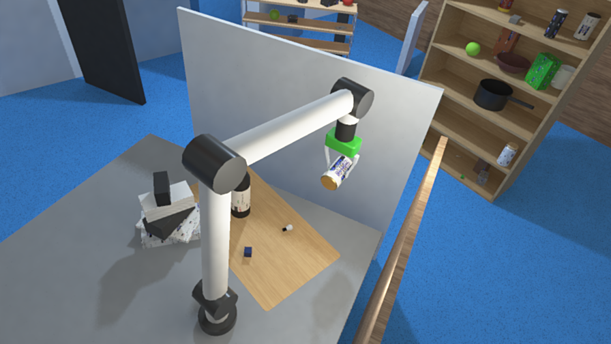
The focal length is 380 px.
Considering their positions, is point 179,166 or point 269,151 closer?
point 269,151

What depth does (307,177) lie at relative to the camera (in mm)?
1911

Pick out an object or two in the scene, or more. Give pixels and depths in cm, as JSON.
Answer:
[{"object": "can", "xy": [336, 173], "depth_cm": 126.2}, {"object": "box", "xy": [161, 188], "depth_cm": 120.3}]

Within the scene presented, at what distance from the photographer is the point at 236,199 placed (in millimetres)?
1369

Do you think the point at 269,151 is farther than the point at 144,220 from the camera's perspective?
No

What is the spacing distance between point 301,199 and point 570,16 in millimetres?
1760

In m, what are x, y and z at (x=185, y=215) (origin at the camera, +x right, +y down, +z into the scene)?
(-0.432, 0.155, 1.347)

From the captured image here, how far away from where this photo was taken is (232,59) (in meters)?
1.66

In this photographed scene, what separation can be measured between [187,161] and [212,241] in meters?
0.22

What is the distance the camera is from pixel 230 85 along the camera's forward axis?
5.786ft

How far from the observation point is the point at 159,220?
1.26 m

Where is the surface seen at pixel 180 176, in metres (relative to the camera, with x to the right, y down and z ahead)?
(-0.524, 0.019, 1.571)

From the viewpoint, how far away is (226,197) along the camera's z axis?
0.79m

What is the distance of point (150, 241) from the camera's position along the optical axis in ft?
4.24

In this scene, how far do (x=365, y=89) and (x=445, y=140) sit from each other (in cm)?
28.6

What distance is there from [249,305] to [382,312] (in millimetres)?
620

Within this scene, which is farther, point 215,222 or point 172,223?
point 172,223

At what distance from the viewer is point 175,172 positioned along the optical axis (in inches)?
62.41
